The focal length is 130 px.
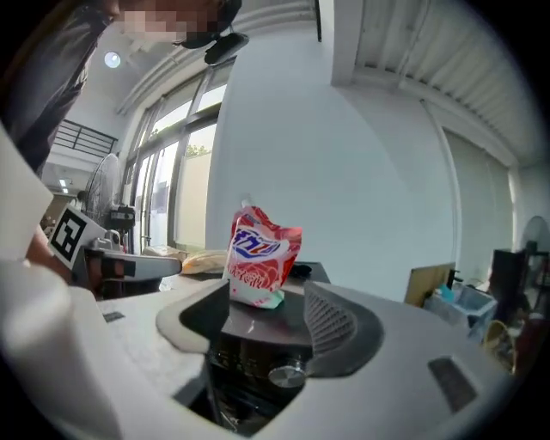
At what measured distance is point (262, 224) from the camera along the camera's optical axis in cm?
36.5

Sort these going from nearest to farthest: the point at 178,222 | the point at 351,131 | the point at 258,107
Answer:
1. the point at 351,131
2. the point at 258,107
3. the point at 178,222

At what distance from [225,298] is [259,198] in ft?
2.959

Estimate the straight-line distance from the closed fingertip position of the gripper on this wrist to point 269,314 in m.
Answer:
0.196

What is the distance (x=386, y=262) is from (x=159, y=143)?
3.551m

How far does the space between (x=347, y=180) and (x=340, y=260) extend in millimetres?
561

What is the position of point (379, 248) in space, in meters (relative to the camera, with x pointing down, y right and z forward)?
(0.206, 0.773, 0.742)

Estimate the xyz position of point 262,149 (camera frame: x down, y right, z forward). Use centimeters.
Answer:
(-56.1, -5.8, 96.8)

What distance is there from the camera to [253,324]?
20.5 cm

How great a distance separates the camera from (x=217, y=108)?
141.8cm

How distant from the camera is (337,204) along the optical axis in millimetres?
828

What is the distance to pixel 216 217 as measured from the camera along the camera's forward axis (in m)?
1.043

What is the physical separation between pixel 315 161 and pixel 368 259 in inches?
31.32

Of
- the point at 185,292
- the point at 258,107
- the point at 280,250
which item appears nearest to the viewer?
the point at 185,292

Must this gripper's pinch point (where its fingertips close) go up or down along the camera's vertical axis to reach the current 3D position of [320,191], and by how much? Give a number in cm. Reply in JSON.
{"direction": "up", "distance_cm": 25.1}

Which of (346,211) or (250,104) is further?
(250,104)

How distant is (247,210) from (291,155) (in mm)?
751

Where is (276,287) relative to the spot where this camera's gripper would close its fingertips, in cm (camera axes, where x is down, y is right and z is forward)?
(9.8, 2.2, 16.2)

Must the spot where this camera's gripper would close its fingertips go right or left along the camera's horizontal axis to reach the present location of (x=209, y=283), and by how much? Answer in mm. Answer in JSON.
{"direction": "left", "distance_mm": 37}

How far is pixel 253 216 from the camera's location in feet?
1.182

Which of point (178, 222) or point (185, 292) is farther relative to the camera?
point (178, 222)

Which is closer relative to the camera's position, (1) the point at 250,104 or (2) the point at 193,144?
(1) the point at 250,104

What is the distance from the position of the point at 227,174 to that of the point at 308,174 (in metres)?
0.663

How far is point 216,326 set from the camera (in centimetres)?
6.8

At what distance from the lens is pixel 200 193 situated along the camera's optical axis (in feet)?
4.901

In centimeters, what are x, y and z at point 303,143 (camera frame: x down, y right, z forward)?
(-57.8, 26.0, 89.0)

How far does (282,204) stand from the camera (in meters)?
0.920
